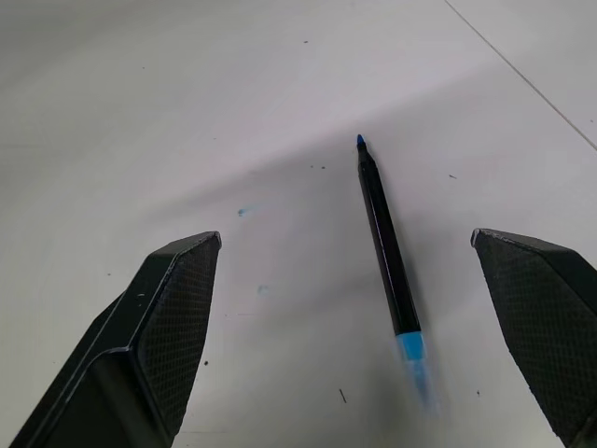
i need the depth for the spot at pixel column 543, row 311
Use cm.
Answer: ~7.4 centimeters.
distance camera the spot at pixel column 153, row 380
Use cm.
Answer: ~6.3 centimeters.
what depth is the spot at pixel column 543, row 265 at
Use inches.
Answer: ~2.9 inches.
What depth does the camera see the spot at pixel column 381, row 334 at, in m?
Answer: ~0.155 meters.
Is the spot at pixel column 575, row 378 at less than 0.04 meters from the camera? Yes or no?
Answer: No.
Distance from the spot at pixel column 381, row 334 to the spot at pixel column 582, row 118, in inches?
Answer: ~7.3 inches.
